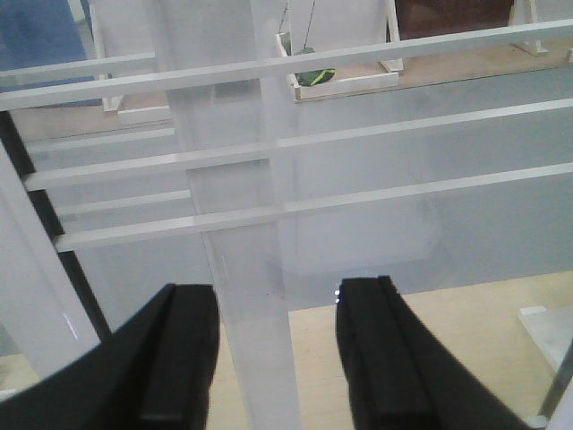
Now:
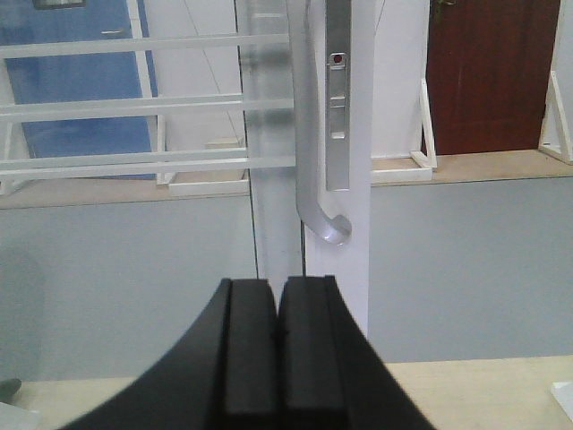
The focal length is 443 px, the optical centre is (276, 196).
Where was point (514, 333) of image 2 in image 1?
[482, 256]
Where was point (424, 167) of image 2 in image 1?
[390, 70]
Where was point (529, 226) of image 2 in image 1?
[496, 132]
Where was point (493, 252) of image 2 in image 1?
[461, 166]
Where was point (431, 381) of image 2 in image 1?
hidden
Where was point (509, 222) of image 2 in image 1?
[477, 130]
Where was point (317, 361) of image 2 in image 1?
on the gripper
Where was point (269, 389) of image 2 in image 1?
on the gripper
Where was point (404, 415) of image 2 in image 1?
on the gripper
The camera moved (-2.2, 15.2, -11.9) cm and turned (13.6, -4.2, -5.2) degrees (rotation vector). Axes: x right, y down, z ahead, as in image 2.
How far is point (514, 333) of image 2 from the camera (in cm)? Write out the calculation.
Same point in image 1: (482, 256)
Lens distortion: small
Without the rotation = (482, 256) rotated by (-13.6, 4.2, 5.2) degrees = (527, 396)
Parallax in y = 396 − 333 = 63 px
Pixels from centre = 396 − 196 = 200 px
Depth = (focal length × move down − pixels from centre × move ahead) ÷ parallax = (443 × 15.2 − 200 × (-11.9)) ÷ 63 = (6733.6 − (-2380)) ÷ 63 = 9113.6 ÷ 63 = 144.7 cm
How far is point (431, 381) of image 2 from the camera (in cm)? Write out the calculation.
Same point in image 1: hidden, so can't triangulate
Depth by eye ≈ 124.8 cm
